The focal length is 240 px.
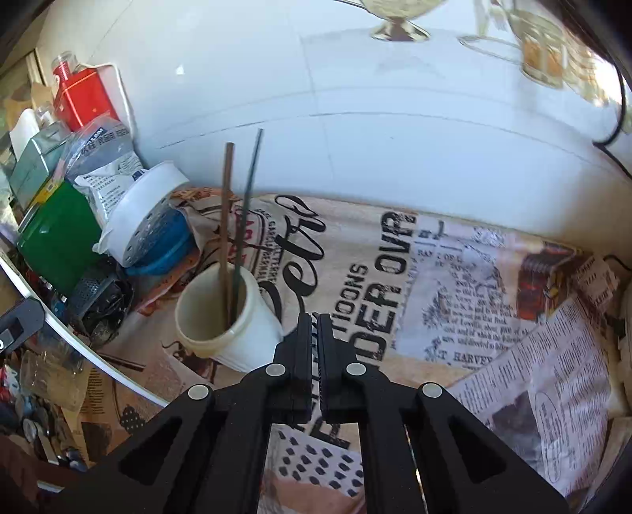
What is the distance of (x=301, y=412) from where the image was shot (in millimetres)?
67

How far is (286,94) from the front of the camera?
0.754 ft

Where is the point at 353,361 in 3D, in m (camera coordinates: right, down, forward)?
(0.016, 0.037, 0.084)

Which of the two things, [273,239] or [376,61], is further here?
[273,239]

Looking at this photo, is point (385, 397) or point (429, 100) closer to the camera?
point (385, 397)

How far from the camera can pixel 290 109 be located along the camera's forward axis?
246 mm

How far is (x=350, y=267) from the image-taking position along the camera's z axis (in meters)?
0.312

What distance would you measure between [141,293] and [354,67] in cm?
43.0

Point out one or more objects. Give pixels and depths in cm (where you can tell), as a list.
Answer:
- cup (226, 316): 23.9 cm
- white tiled wall (355, 118): 22.7 cm
- dark green chopstick (245, 212)
- cloth (434, 276): 27.4 cm
- brown chopstick (224, 221): 21.2 cm

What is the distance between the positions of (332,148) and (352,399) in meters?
0.270

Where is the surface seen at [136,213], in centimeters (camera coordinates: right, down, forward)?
(-23.1, -6.4, 26.4)

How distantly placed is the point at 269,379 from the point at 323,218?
28.4 centimetres

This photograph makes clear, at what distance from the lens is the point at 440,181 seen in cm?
24.2

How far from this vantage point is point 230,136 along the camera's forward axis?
1.003ft

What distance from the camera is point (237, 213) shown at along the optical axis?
1.295 feet

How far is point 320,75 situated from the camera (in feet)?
0.654

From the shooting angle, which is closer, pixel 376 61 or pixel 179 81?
pixel 376 61

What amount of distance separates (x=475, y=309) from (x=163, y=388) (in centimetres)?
40.7
